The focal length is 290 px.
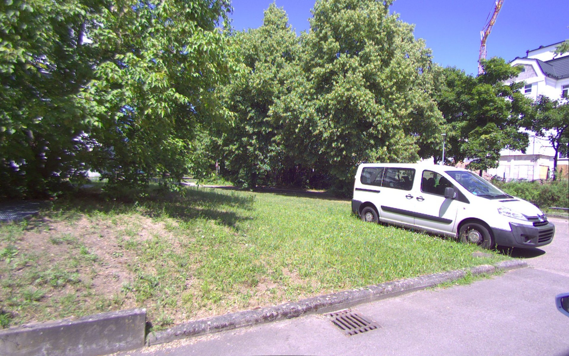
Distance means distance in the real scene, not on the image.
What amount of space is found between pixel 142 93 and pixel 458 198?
653 centimetres

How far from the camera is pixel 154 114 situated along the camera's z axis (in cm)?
462

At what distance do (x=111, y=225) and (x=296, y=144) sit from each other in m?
14.8

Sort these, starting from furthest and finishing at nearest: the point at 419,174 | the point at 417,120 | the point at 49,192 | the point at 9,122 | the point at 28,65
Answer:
the point at 417,120 → the point at 419,174 → the point at 49,192 → the point at 9,122 → the point at 28,65

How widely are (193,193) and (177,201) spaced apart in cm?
172

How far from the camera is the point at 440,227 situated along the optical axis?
7.01 m

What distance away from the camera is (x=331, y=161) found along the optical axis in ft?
52.9

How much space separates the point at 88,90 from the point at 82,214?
5.91 feet

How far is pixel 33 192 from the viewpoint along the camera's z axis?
5.24m

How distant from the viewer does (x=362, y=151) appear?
16.0 m

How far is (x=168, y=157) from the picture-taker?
6483 mm

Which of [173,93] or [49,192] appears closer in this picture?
[173,93]

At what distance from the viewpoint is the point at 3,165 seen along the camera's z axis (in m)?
5.52

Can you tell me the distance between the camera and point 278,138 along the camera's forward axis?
1944cm

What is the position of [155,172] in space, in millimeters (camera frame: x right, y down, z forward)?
(-2722, -156, 6061)

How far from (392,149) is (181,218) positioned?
1336 centimetres

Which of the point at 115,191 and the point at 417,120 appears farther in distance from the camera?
the point at 417,120

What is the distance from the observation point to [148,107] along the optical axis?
14.3 ft

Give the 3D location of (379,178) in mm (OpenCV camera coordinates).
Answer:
(2715, -43, 8573)

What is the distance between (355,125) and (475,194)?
11191mm

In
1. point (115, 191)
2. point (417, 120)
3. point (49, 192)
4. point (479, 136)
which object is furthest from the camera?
point (417, 120)

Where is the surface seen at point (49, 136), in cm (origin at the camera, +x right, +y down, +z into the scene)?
(-341, -60, 418)

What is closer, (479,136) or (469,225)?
(469,225)
